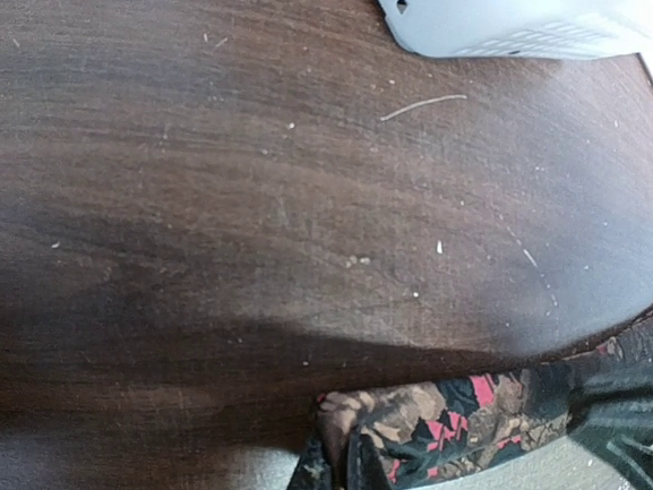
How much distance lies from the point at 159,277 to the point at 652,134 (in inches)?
18.68

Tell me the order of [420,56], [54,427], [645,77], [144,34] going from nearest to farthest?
1. [54,427]
2. [144,34]
3. [420,56]
4. [645,77]

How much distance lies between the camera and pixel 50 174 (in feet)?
0.296

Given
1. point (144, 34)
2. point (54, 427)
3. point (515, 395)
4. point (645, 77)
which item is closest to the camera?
point (54, 427)

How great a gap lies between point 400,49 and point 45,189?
0.146 metres

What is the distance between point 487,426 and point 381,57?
0.152 metres

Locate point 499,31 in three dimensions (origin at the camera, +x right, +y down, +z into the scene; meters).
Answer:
(0.061, -0.076, 0.111)

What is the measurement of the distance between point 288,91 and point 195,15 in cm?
4.6

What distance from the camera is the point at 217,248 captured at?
10.9 centimetres

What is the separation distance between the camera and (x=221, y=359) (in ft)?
0.344

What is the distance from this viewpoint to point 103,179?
97 millimetres

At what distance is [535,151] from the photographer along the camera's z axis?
18.2cm

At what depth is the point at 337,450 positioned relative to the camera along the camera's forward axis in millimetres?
80

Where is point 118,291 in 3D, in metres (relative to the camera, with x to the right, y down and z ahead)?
(-0.058, 0.013, 0.095)

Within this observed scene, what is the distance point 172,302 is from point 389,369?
2.98 inches

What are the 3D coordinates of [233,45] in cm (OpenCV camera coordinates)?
(-3.3, -7.0, 11.9)

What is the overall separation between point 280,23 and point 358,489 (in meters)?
0.149

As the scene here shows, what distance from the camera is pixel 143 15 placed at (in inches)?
4.18

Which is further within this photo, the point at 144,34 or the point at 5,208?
the point at 144,34

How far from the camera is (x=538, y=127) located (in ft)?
0.614

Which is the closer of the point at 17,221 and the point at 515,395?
the point at 17,221

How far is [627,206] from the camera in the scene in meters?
0.234
